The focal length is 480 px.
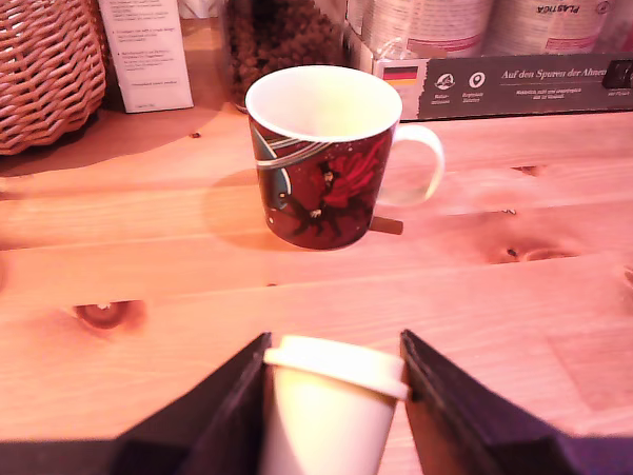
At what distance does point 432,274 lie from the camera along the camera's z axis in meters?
0.272

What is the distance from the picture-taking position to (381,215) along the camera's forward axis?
0.308 metres

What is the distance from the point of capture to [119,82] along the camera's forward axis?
14.46 inches

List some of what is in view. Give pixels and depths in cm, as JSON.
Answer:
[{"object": "pine table", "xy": [522, 311], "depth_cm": 25.5}, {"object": "wicker basket", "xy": [33, 58], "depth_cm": 29.0}, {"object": "white carton", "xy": [143, 42], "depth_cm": 35.3}, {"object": "coffee cup", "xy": [322, 158], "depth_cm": 23.5}, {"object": "cream coffee capsule", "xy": [325, 421], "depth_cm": 9.3}]

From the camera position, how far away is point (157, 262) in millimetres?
270

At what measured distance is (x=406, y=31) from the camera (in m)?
0.351

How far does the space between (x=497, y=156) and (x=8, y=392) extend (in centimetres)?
33.9

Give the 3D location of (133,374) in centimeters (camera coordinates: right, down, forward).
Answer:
(-8.4, 6.3, 21.9)

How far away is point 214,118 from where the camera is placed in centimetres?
38.9

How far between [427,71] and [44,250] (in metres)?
0.290

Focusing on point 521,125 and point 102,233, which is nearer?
point 102,233

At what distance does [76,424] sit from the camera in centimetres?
20.1

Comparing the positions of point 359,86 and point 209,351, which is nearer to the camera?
point 209,351

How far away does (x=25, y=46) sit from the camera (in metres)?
0.283

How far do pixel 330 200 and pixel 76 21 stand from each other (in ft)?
0.696

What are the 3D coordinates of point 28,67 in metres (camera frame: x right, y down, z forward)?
(-0.175, -0.104, 0.291)

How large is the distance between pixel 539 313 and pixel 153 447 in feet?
0.769

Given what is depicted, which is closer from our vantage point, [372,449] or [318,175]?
[372,449]
